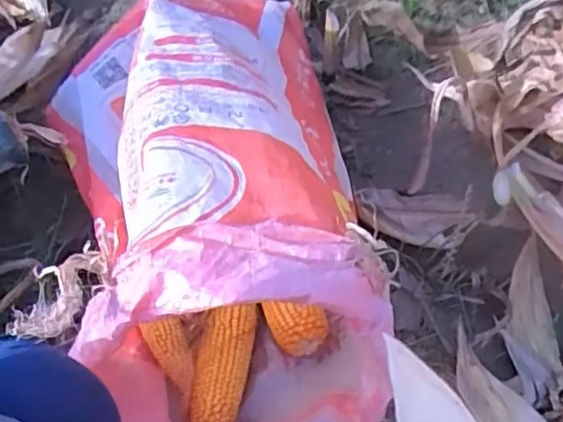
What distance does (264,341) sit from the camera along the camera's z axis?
0.79m

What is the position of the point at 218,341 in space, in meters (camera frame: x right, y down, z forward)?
(-0.076, 0.159, 0.746)

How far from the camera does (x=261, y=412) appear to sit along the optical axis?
0.74 m

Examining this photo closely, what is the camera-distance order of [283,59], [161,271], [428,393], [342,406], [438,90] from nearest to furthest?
[428,393] < [161,271] < [342,406] < [438,90] < [283,59]

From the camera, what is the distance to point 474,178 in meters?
1.05

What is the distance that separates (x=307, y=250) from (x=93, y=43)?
0.66m

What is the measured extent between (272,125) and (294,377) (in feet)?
1.00

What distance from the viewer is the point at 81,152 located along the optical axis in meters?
0.95

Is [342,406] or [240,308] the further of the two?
[240,308]

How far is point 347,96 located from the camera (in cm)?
122.5

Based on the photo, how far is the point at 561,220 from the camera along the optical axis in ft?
2.79

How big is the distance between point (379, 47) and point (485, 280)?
0.55m

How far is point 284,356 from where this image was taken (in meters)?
0.78

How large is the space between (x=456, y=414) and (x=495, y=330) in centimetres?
59.6

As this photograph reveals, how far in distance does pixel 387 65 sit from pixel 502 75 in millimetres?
292

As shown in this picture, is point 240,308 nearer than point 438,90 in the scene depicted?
Yes

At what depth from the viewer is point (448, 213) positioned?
3.179 feet

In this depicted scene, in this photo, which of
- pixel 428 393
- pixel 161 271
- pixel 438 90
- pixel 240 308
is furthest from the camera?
pixel 438 90

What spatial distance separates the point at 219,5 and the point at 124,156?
416 mm

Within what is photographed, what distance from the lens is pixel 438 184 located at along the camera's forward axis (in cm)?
109.3

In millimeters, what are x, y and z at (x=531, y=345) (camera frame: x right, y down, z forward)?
(323, 178, 829)

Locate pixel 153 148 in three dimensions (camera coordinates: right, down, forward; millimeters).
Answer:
(-122, -56, 613)

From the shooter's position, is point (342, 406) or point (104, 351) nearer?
point (104, 351)
